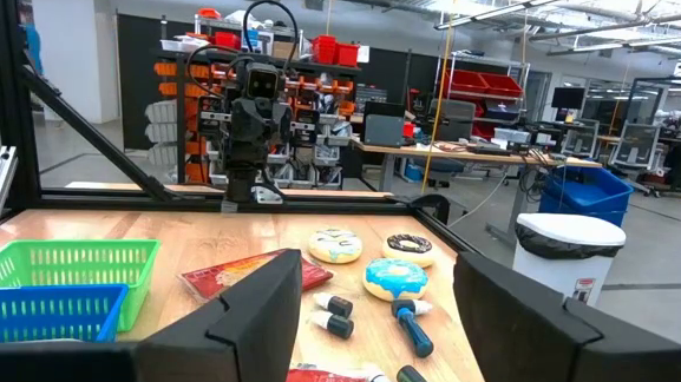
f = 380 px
Looking at this photo, would you say point (506, 204) is nearer to the camera than the doughnuts at (399, 278)? No.
Camera distance of point (561, 185), in meters? Roughly is fine. Roughly 2.9 metres.
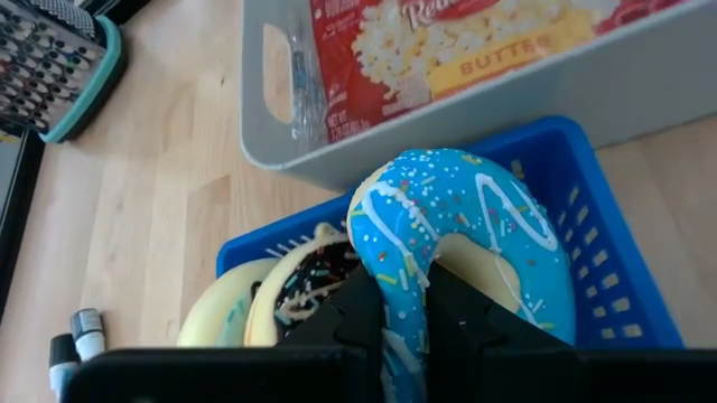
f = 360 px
Looking at this photo, would you say the chocolate doughnut at (308, 281) is nearer to the camera than point (63, 52)? Yes.
Camera distance of the blue basket at (594, 213), in meters? Roughly is fine. Roughly 0.1 metres.
